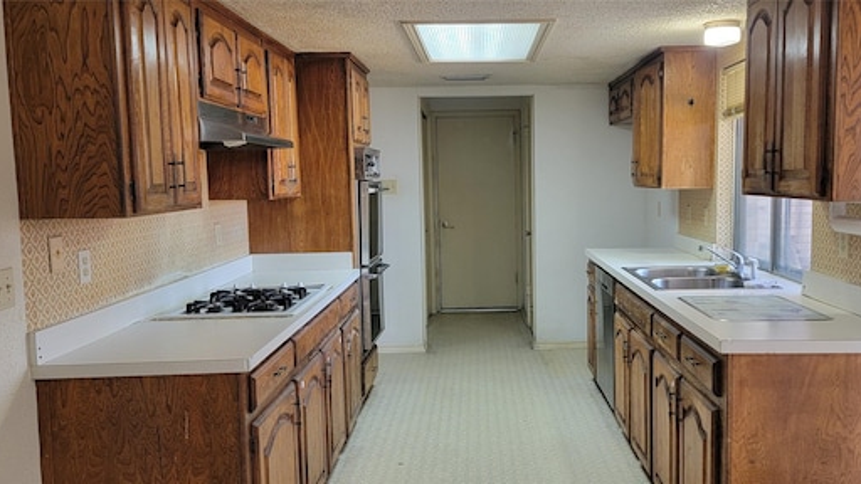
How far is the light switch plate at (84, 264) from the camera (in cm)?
234.6
